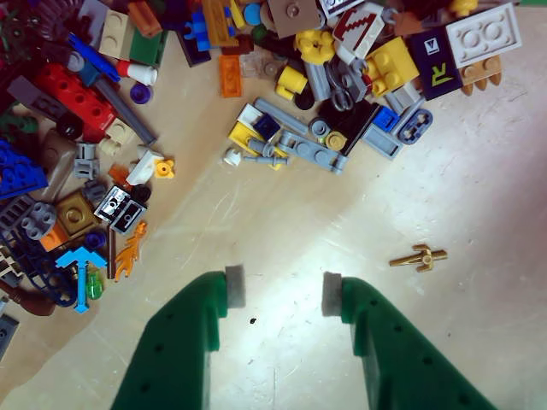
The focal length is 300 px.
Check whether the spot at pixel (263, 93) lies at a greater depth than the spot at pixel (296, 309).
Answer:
no
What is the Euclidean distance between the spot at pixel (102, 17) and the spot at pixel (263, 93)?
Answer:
7.0 cm or so.
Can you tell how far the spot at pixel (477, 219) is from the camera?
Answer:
That's 12.8 cm.
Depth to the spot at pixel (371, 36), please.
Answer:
The depth is 11.2 cm.
